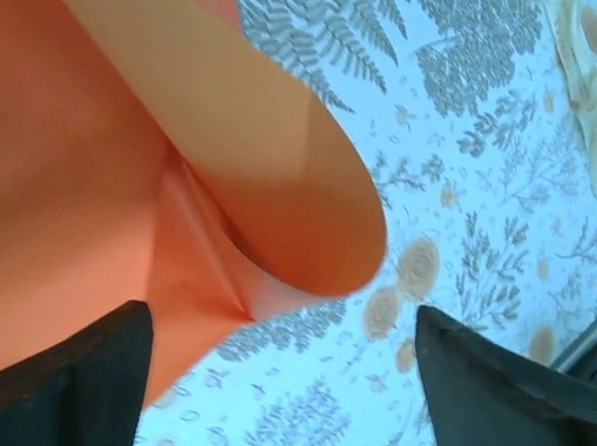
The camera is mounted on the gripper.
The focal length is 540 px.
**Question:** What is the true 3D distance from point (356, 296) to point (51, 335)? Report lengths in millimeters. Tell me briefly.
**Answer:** Point (356, 296) and point (51, 335) are 166 mm apart.

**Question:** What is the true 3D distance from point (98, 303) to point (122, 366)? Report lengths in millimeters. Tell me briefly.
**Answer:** Point (98, 303) and point (122, 366) are 98 mm apart.

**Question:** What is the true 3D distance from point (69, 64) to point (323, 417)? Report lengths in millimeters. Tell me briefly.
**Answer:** Point (69, 64) and point (323, 417) are 216 mm apart.

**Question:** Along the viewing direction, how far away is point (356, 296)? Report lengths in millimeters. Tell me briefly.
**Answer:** Point (356, 296) lies at roughly 307 mm from the camera.

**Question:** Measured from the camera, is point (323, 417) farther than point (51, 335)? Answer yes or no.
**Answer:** Yes.

